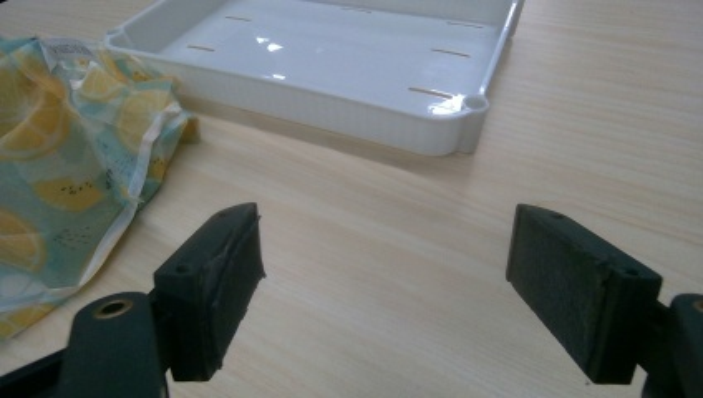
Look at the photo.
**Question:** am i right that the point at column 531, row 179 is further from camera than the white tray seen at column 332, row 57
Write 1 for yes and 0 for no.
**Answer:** 0

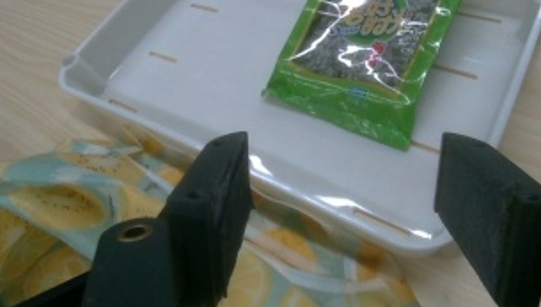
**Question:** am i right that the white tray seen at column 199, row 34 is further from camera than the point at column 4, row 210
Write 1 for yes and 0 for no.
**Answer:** 1

